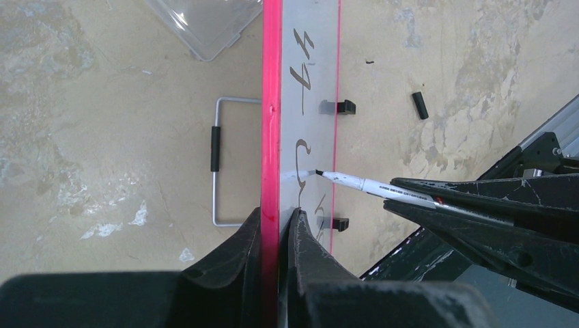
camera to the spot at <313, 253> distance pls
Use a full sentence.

The range from the camera to the spot at <313, 253> is 3.5 in.

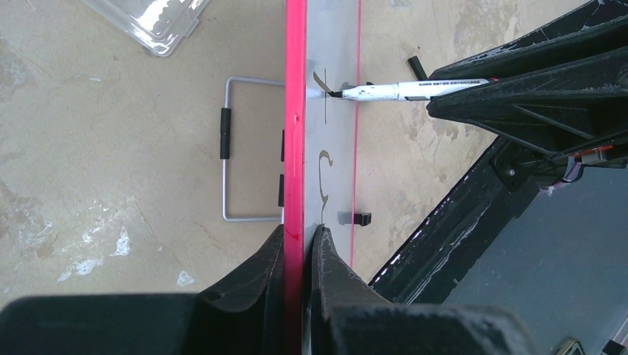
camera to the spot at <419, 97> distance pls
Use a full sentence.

The range from the camera to the spot at <419, 97> is 6.4 in.

